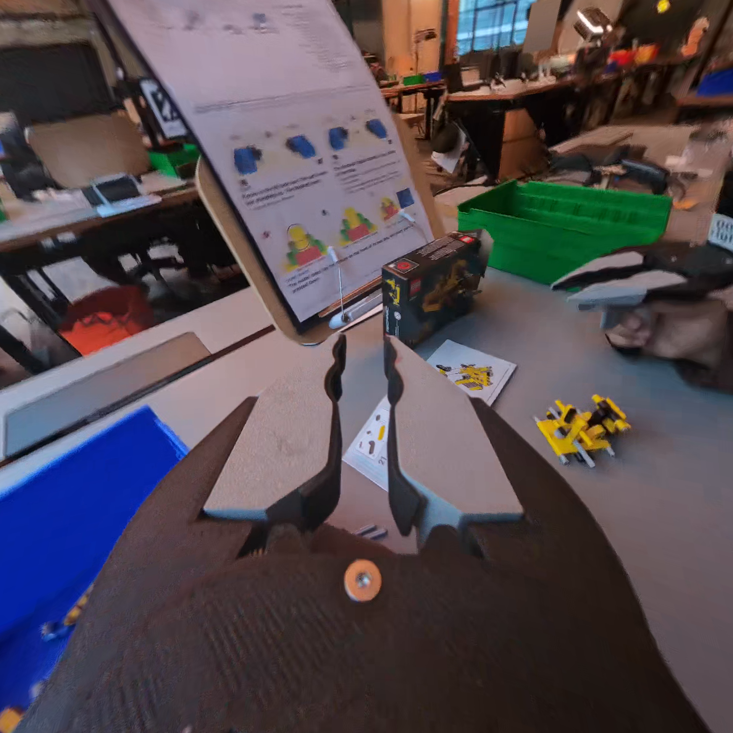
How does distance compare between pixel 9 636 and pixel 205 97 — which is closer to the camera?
pixel 9 636

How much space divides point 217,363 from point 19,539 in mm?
272

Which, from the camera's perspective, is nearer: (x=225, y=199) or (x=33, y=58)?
(x=225, y=199)

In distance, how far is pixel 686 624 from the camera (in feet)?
0.698

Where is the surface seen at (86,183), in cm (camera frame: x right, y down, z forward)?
(-111.0, -72.3, 121.7)

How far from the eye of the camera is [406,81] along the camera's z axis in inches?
182.82

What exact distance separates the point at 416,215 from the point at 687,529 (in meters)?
0.474

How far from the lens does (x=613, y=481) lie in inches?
11.32

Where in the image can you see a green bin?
(563,226)

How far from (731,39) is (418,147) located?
3.398 metres

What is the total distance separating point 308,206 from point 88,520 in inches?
15.01

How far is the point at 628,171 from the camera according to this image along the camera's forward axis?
727 mm

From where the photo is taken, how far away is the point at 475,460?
0.075 m

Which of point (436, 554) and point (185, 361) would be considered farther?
point (185, 361)

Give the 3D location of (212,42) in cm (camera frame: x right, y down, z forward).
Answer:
(-16.3, -34.4, 32.6)

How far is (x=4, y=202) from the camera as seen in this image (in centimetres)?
146.9

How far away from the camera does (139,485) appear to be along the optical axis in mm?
282

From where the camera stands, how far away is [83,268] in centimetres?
264.8
